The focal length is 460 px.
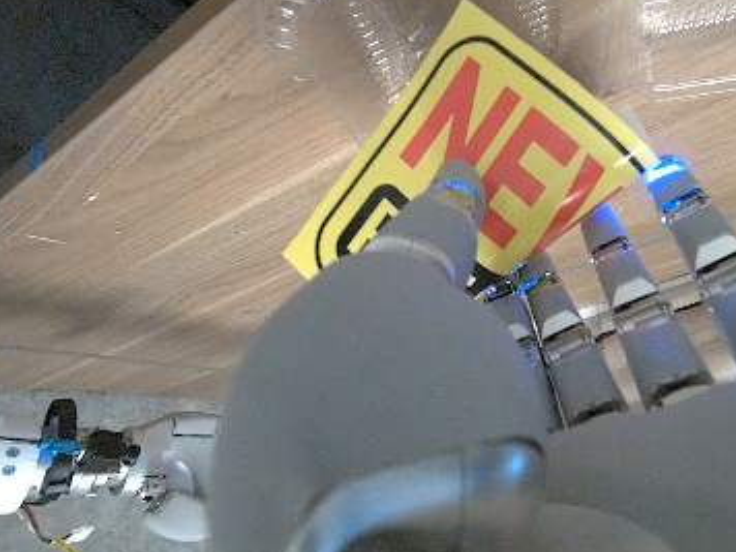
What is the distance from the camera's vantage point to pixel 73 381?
88.6cm

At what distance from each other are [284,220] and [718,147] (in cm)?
38.5

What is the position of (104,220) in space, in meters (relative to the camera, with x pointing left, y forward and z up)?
(0.202, 0.437, 0.040)

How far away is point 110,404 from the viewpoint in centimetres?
99.5

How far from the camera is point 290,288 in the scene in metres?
0.577

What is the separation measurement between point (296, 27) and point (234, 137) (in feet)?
0.327

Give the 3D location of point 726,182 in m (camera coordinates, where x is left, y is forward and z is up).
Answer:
(-0.350, 0.384, 0.086)

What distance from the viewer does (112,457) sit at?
526 millimetres

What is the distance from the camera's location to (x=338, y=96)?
0.305 m

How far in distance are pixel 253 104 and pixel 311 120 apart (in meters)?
0.035

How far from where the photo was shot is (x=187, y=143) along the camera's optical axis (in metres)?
0.351

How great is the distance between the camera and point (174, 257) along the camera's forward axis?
49.6 centimetres

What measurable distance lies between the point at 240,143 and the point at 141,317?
36.5cm

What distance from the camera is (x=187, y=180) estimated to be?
38.7 centimetres

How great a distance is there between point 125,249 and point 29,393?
59.7cm

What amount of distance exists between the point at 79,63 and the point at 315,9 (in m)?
1.119

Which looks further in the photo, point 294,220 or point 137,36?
point 137,36

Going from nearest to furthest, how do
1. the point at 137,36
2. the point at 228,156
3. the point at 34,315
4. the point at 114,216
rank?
the point at 228,156 < the point at 114,216 < the point at 34,315 < the point at 137,36

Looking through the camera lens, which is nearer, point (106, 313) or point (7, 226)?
point (7, 226)

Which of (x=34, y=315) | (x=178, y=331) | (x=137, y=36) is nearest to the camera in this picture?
(x=34, y=315)

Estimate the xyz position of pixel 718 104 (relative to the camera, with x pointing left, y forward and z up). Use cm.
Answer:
(-25.9, 29.4, 11.9)

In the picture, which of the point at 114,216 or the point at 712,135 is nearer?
the point at 712,135

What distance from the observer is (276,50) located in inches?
11.01
